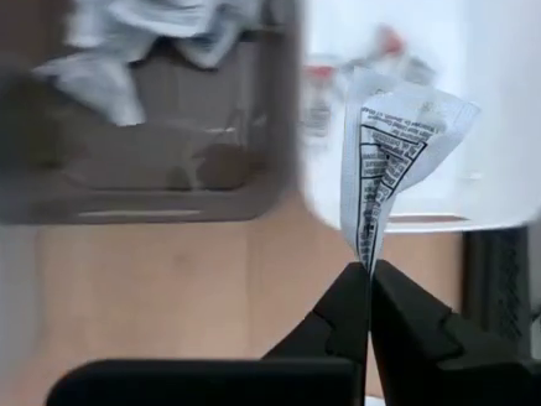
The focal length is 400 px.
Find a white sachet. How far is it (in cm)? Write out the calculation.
Location: (89, 74)
Edge pixels: (84, 103), (112, 58)
Span in pixels = √((112 − 84)² + (103 − 58)²) = 53 px
Actual span ≈ 3.0 cm
Distance = focal length × actual span ÷ span in pixels = 400 × 3.0 ÷ 53 = 22.6 cm
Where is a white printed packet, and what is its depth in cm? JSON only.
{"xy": [407, 123], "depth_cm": 10.8}
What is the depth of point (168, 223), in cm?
25.2
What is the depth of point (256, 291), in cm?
26.7
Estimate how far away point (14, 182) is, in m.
0.229
